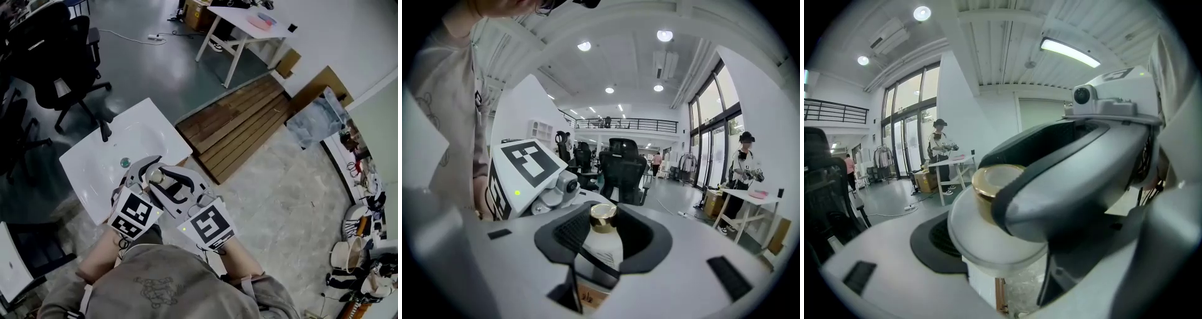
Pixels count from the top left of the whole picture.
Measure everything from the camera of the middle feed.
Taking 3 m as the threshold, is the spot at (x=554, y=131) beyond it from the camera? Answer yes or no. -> Yes.
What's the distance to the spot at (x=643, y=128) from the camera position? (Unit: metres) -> 5.882 m.
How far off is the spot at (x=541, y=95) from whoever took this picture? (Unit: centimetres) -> 300.6 cm.
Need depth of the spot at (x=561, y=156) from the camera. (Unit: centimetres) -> 121.9 cm.
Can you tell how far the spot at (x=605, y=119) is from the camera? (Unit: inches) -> 269.1 in.
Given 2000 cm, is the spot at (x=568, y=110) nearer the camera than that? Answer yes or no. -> Yes.
